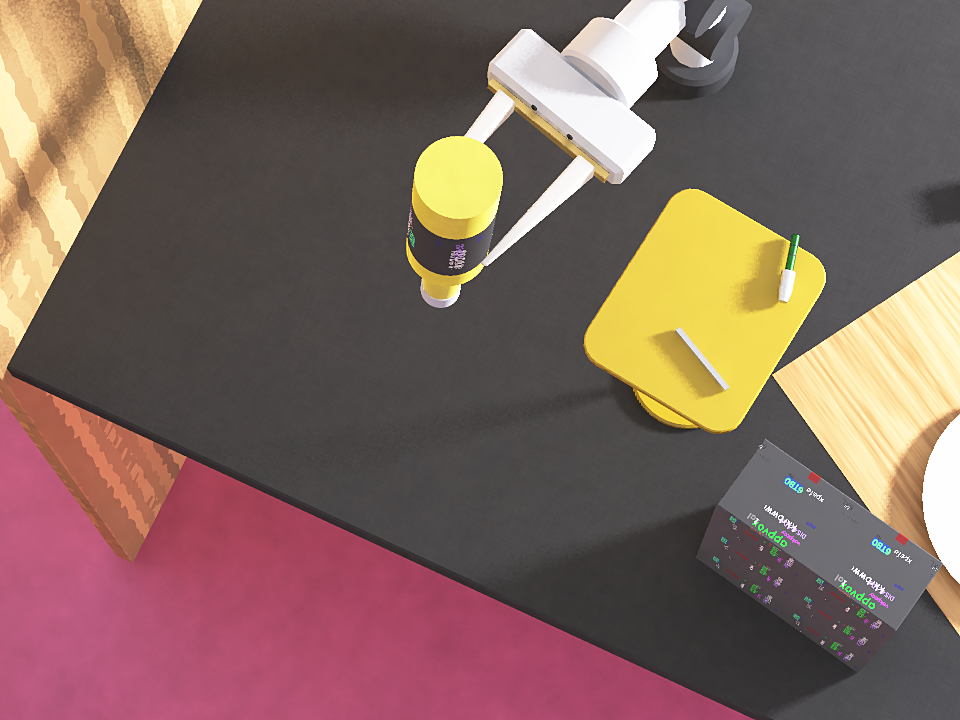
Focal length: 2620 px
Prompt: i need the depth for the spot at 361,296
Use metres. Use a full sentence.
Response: From the lens, the spot at 361,296 is about 2.16 m away.

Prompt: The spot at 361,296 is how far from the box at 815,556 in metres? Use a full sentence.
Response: The estimated distance from the spot at 361,296 to the box at 815,556 is 0.48 m.

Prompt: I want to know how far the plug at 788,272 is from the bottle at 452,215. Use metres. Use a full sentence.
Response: The 3D distance between the plug at 788,272 and the bottle at 452,215 comes to 0.32 m.

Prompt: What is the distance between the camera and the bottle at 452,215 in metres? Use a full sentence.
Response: Seen from the camera, the bottle at 452,215 lies at a depth of 1.76 m.

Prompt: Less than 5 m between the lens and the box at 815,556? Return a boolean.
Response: true

